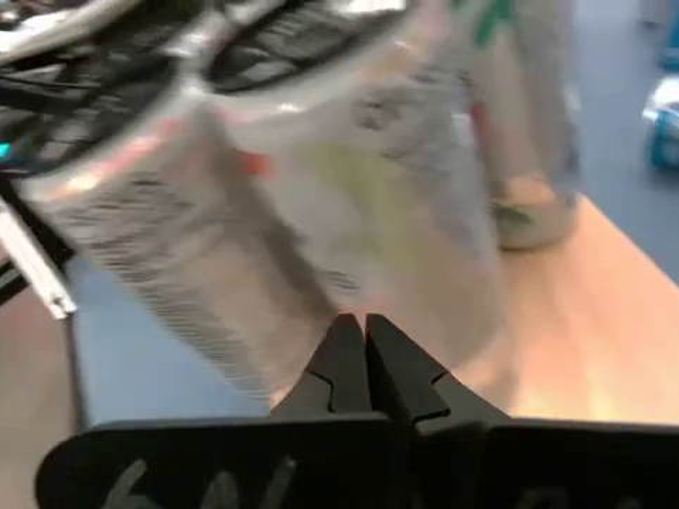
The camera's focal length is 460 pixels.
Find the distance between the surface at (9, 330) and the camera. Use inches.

80.2

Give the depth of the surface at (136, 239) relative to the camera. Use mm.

113

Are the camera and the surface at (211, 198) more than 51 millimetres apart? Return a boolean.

True

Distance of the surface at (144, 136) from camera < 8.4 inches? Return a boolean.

True

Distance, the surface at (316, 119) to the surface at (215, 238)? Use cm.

4.6

